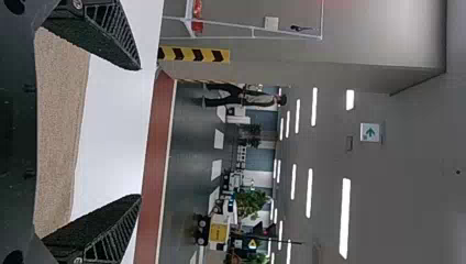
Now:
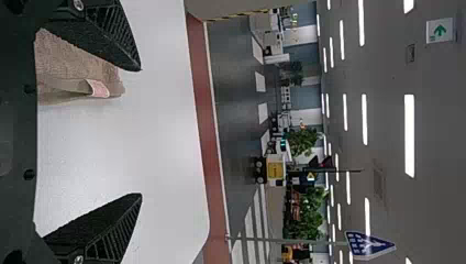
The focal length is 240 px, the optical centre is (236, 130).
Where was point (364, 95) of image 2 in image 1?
[311, 169]
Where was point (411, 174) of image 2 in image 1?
[344, 255]
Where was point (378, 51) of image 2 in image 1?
[325, 133]
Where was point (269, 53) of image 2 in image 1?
[232, 113]
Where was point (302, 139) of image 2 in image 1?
[250, 201]
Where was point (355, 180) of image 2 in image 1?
[295, 253]
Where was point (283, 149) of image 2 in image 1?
[229, 209]
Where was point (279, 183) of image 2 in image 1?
[220, 247]
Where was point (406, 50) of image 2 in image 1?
[346, 139]
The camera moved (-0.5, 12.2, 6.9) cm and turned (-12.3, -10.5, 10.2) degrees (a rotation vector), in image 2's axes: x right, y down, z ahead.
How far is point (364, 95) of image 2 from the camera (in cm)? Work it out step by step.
In image 1: (311, 169)
Lens distortion: small
Without the rotation = (311, 169) rotated by (12.3, 10.5, -10.2) degrees = (364, 99)
Shift in y = 99 - 95 = 4 px, too small to triangulate
Depth by eye ≈ 594.2 cm
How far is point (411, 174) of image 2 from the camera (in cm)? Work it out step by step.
In image 1: (344, 255)
Lens distortion: small
Without the rotation = (344, 255) rotated by (12.3, 10.5, -10.2) degrees = (408, 180)
Shift in y = 180 - 174 = 6 px, too small to triangulate
Depth by eye ≈ 360.3 cm
